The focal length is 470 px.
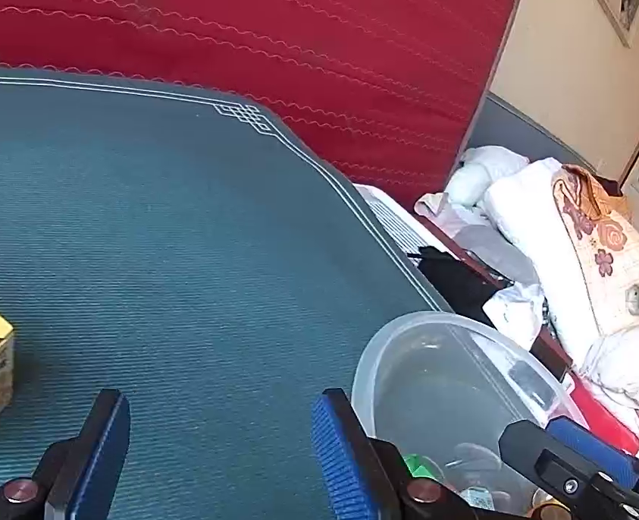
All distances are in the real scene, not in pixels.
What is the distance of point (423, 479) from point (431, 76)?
104.1 cm

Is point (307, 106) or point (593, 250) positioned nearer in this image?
point (307, 106)

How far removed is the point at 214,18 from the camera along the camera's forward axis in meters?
0.60

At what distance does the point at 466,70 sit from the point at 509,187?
32.6 centimetres

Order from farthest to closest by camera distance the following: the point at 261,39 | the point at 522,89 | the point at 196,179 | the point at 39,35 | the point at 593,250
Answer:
the point at 522,89 → the point at 593,250 → the point at 261,39 → the point at 39,35 → the point at 196,179

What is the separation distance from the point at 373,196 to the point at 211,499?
29.81 inches

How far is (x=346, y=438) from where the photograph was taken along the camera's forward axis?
0.10 meters

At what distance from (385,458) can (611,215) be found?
146.8 cm

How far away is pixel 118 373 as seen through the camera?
20.4 centimetres

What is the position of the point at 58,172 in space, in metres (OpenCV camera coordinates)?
(-0.188, -0.067, 0.299)

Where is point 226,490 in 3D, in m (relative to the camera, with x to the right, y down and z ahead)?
(-0.038, 0.102, 0.185)

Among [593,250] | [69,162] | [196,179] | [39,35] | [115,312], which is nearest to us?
[115,312]

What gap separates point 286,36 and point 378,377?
627mm

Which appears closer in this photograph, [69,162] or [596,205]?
[69,162]

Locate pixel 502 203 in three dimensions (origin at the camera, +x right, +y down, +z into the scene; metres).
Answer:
(0.498, -0.151, 1.185)

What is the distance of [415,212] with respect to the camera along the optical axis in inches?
48.64

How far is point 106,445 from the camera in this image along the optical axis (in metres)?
0.09

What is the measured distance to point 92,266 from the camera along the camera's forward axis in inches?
9.76

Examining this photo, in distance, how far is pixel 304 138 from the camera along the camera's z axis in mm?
847

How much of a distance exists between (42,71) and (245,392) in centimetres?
43.9

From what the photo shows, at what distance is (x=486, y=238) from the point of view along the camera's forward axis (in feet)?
3.75

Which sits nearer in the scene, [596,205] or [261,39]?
[261,39]

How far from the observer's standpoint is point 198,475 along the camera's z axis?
184mm
